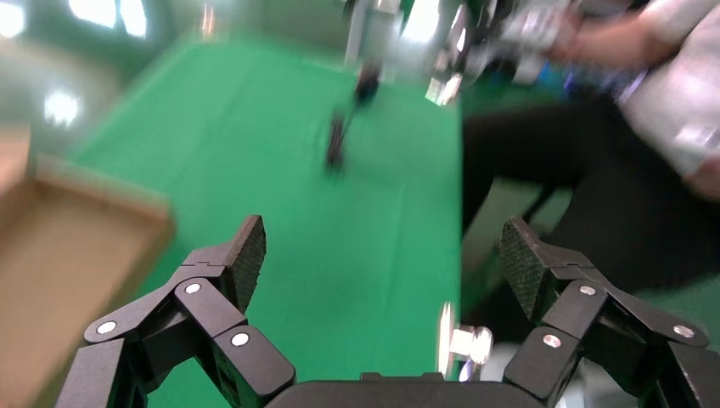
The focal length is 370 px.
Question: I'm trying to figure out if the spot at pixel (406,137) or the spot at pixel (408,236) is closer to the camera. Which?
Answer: The spot at pixel (408,236)

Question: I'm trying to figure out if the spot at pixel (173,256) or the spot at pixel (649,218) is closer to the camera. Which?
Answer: The spot at pixel (173,256)

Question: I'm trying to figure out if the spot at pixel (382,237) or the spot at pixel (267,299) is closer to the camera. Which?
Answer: The spot at pixel (267,299)

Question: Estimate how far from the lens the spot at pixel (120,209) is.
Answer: ~0.429m

